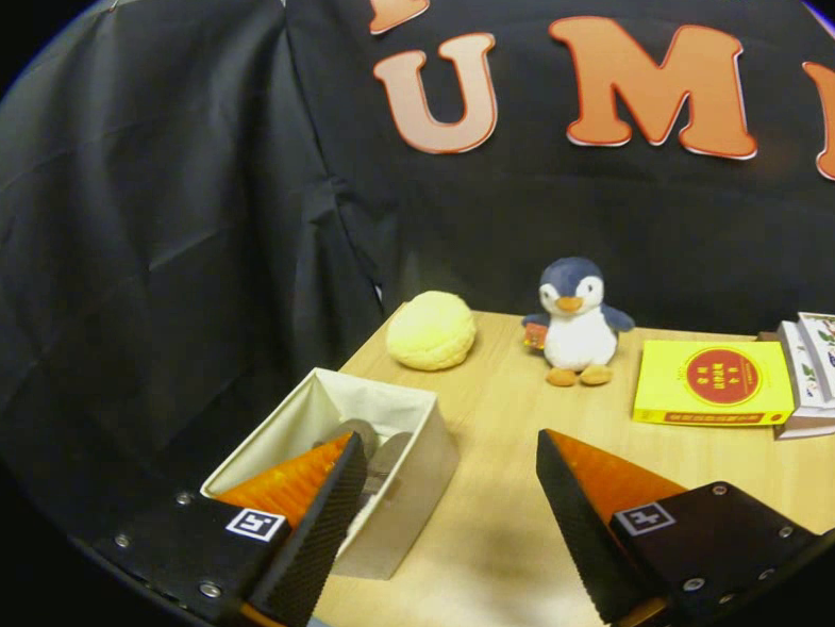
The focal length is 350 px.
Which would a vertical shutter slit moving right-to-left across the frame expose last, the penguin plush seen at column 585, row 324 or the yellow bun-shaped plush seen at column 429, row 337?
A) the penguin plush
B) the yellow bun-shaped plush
B
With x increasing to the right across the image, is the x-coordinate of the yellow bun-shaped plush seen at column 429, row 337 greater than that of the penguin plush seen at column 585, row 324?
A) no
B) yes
A
